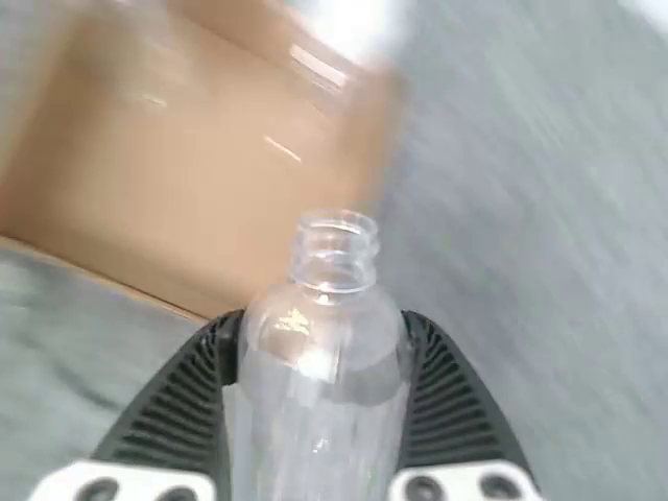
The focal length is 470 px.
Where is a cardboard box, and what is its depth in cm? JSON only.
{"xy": [163, 169], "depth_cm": 25.9}
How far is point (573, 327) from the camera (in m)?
0.299
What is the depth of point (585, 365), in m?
0.298
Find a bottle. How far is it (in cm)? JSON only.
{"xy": [293, 383], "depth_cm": 11.9}
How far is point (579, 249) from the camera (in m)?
0.304
